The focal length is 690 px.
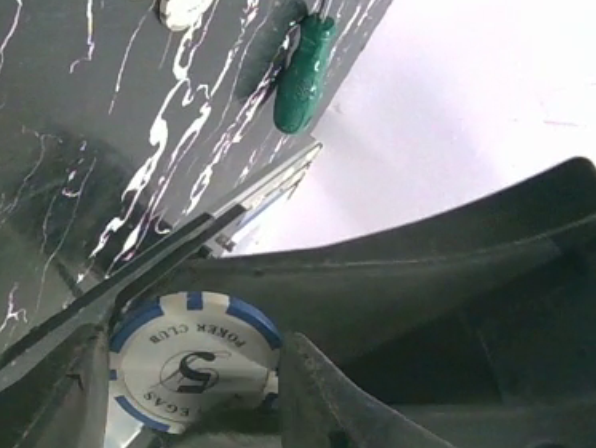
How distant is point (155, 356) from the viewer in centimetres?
14.3

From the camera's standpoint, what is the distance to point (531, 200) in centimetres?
19.8

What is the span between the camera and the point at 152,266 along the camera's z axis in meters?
0.45

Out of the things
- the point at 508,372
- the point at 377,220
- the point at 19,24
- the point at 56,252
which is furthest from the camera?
the point at 377,220

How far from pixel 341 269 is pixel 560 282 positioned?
6.2cm

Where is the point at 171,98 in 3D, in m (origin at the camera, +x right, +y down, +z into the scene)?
(-0.055, -0.054, 0.299)

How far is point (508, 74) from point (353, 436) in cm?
63.7

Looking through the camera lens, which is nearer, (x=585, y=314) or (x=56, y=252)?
(x=585, y=314)

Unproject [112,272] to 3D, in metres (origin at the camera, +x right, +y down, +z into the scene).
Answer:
(-0.106, 0.028, 0.382)

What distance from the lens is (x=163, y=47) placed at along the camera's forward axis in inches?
10.17

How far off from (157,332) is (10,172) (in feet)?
0.33

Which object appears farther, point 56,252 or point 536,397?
point 56,252

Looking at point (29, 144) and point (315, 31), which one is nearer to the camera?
point (29, 144)

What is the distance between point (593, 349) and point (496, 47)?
532mm

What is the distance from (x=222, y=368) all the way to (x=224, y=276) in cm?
3.1

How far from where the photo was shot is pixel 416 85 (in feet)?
2.31

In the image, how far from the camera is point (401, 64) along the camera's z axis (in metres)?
0.70

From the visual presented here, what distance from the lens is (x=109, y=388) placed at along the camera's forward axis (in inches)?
5.71

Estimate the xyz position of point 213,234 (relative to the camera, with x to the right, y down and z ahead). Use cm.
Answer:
(-6.8, 0.8, 54.6)

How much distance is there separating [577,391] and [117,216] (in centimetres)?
22.3

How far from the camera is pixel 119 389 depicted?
0.15 meters

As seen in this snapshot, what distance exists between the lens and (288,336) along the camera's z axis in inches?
5.45

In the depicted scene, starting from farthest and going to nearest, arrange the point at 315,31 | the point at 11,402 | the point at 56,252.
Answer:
1. the point at 315,31
2. the point at 56,252
3. the point at 11,402
